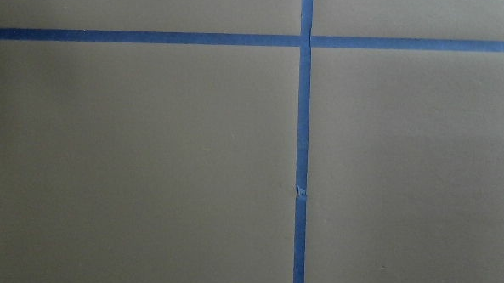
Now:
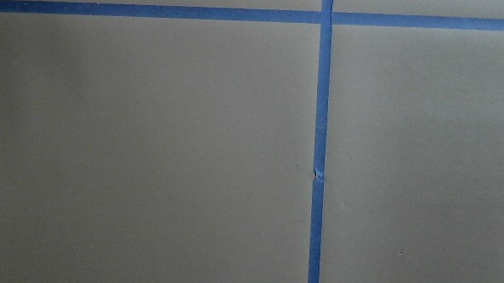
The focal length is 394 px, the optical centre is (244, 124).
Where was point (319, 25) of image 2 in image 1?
[298, 48]
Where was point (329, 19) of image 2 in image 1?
[308, 42]
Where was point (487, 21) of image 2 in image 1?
[460, 42]
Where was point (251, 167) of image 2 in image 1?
[235, 186]
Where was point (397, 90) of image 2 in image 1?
[375, 109]
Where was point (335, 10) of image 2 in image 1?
[313, 34]
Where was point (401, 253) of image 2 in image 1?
[383, 267]
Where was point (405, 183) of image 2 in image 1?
[385, 199]
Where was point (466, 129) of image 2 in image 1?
[443, 146]
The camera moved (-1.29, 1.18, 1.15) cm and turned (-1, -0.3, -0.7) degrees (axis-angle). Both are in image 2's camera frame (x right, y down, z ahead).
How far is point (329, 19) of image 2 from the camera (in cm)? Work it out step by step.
Match in image 1: (308, 42)
Lens distortion: small
With the camera's turn undone = (308, 42) rotated by (1, 0.3, 0.7) degrees = (311, 36)
Parallax in x = 311 − 329 = -18 px
Pixels from centre = 311 − 244 = 67 px
Depth = (focal length × move right − pixels from centre × move ahead) / parallax = (394 × (-1.29) − 67 × 1.15) / (-18) = (-508.26 − 77.05) / (-18) = -585.31 / (-18) = 32.5 cm
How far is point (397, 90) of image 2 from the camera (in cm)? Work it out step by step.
Match in image 1: (375, 109)
Lens distortion: small
With the camera's turn undone = (375, 109) rotated by (1, 0.3, 0.7) degrees = (378, 104)
Parallax in x = 378 − 397 = -19 px
Pixels from centre = 378 − 244 = 134 px
Depth = (focal length × move right − pixels from centre × move ahead) / parallax = (394 × (-1.29) − 134 × 1.15) / (-19) = (-508.26 − 154.1) / (-19) = -662.36 / (-19) = 34.9 cm
